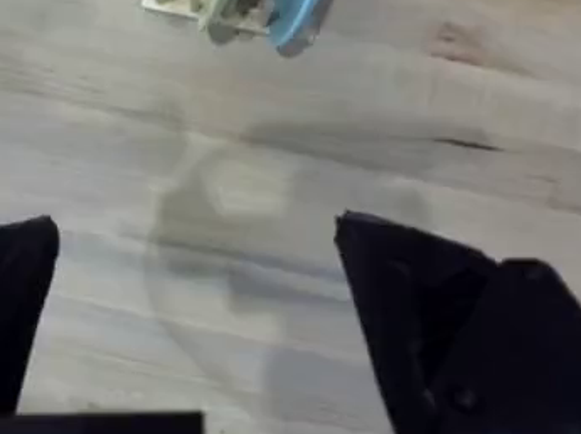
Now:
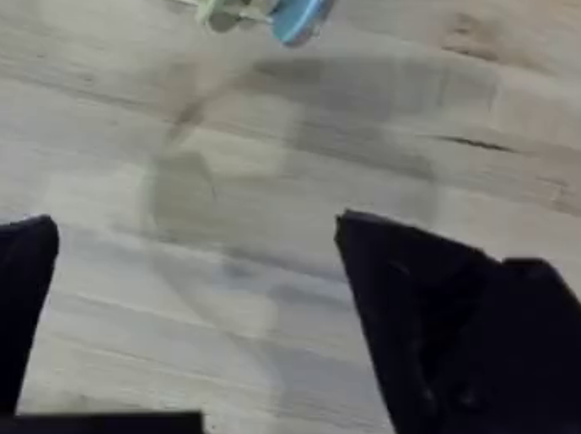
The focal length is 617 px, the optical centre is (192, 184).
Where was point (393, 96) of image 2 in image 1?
[385, 101]
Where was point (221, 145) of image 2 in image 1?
[223, 151]
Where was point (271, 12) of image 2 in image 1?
[268, 24]
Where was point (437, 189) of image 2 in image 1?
[432, 189]
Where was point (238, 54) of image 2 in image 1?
[237, 65]
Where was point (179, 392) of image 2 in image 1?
[186, 398]
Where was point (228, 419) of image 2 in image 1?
[234, 424]
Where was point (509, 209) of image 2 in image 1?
[503, 207]
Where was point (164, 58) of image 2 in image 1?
[166, 69]
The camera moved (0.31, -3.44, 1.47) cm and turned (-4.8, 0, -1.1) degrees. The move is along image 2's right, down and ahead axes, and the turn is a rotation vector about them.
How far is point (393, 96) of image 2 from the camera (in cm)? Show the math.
In image 1: (385, 101)
Lens distortion: small
Without the rotation = (385, 101) rotated by (4.8, 0, 1.1) degrees = (390, 51)
Disparity in y = 51 - 96 = -45 px
Pixels from centre = 51 - 184 = -133 px
Depth = (focal length * move down - pixels from centre * move ahead) / disparity = (617 * (-3.44) - (-133) * 1.47) / (-45) = (-2122.48 - (-195.51)) / (-45) = -1926.97 / (-45) = 42.8 cm
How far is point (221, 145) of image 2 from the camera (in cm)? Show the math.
In image 1: (223, 151)
Lens distortion: small
Without the rotation = (223, 151) rotated by (4.8, 0, 1.1) degrees = (224, 99)
Disparity in y = 99 - 145 = -46 px
Pixels from centre = 99 - 184 = -85 px
Depth = (focal length * move down - pixels from centre * move ahead) / disparity = (617 * (-3.44) - (-85) * 1.47) / (-46) = (-2122.48 - (-124.95)) / (-46) = -1997.53 / (-46) = 43.4 cm
